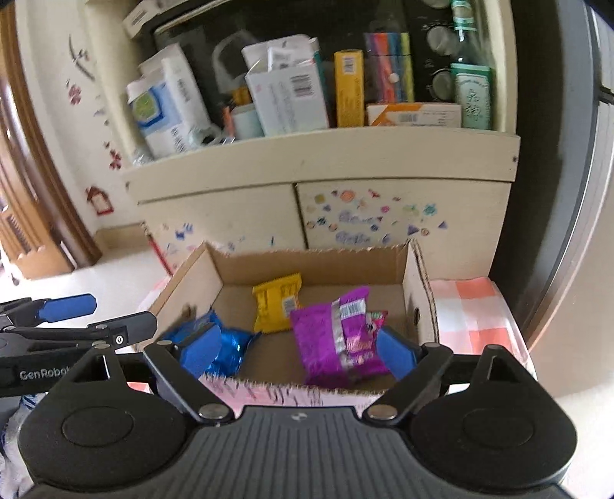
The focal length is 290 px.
**Question:** Which side of the purple snack packet seen at (337, 337) would I tap, right or left as seen in the image, to move it closer to the blue snack packet seen at (230, 349)?
**Answer:** right

**Question:** In a mirror-image copy of this photo, is the blue snack packet seen at (230, 349) to the right or left of the purple snack packet seen at (337, 337)?
**Answer:** right

**Question:** After flipping this image so top swaps with bottom, is the open cardboard box seen at (416, 291) on the right or left?
**Answer:** right

